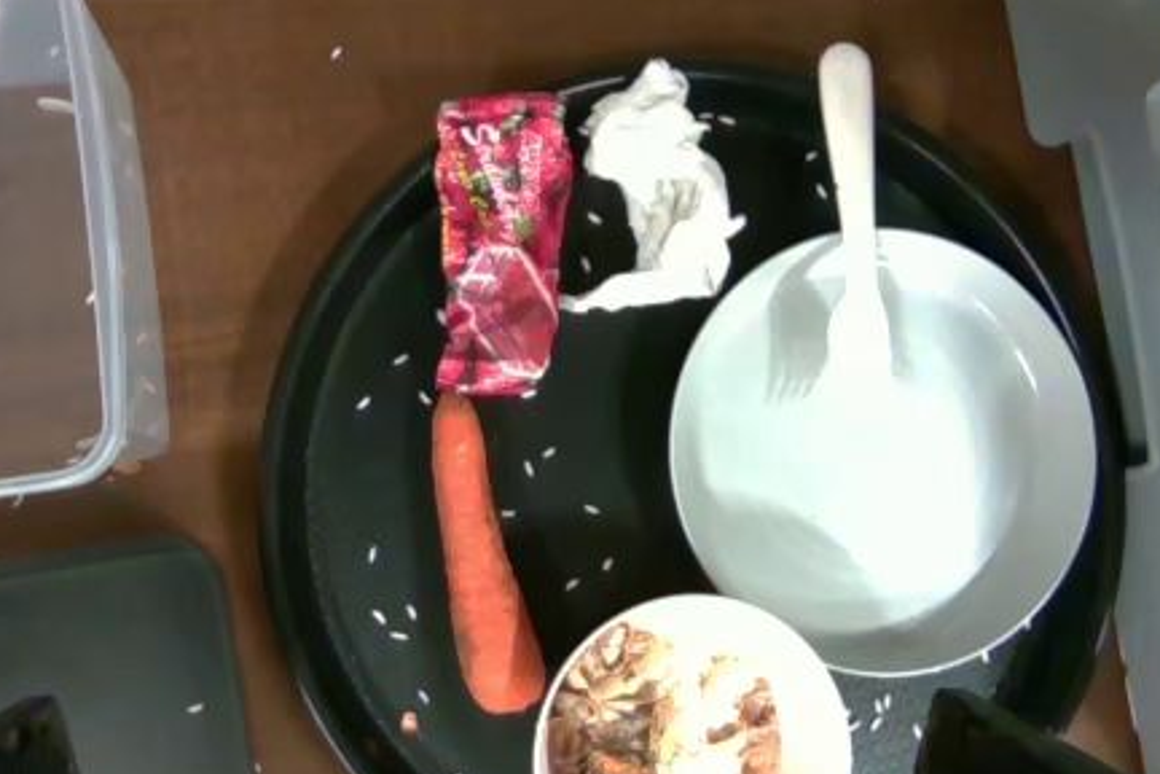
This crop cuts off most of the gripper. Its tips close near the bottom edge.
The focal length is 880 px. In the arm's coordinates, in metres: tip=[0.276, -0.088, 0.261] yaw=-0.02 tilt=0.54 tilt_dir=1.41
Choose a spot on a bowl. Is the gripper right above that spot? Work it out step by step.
Bowl: at (696, 753)
Spot straight below the gripper: (443, 568)
Error right in the image: about 0.101 m
Error up in the image: about -0.072 m
Image right, in the arm's axes = (cos(yaw), sin(yaw)) = (cos(-0.02), sin(-0.02)) = (1.000, -0.020)
Image up, in the arm's axes = (-sin(yaw), cos(yaw)) = (0.020, 1.000)
Move = error right * image right + error up * image up = 0.101 * (1.000, -0.020) + (-0.072) * (0.020, 1.000) = (0.100, -0.074) m
Target = tip + move = (0.276, -0.088) + (0.100, -0.074) = (0.376, -0.162) m
Distance to move = sqrt(0.100^2 + (-0.074)^2) = 0.124 m
Lined up (within 0.02 m)? 0.124 >= 0.02, so no
